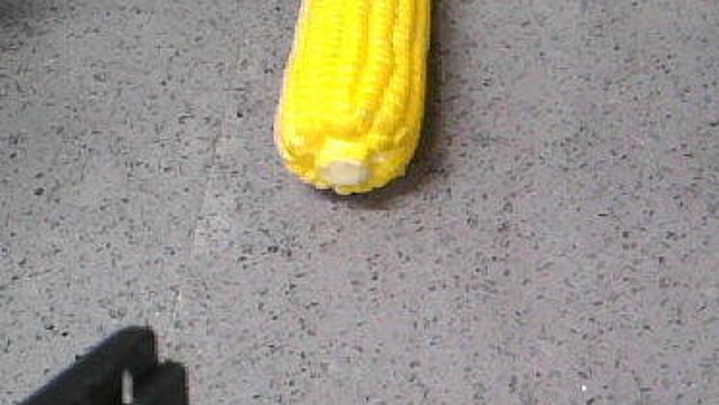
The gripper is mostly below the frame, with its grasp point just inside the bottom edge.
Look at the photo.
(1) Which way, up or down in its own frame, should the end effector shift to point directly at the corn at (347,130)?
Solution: down
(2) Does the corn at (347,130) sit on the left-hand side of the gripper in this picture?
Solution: yep
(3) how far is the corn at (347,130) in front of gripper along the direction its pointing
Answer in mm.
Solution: approximately 193 mm
